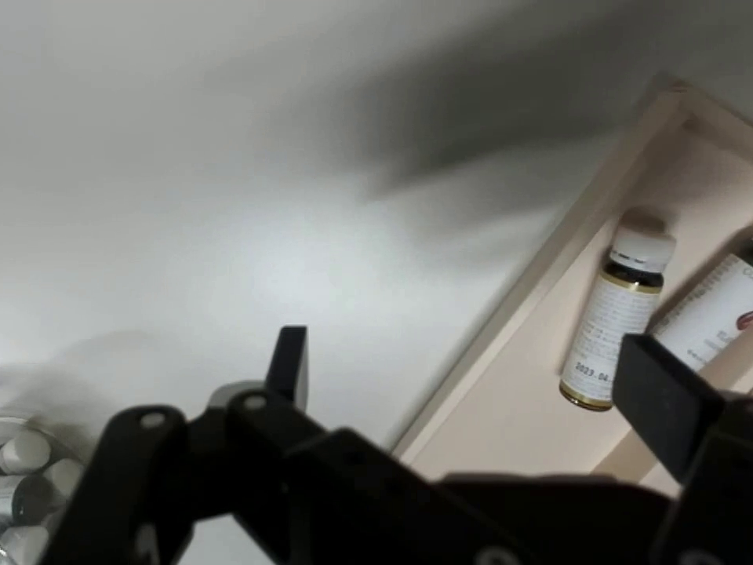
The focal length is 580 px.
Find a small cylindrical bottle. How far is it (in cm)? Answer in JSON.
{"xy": [627, 283], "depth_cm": 22.9}
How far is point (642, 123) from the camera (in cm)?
22.8
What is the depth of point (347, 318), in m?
0.273
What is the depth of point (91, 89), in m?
0.252
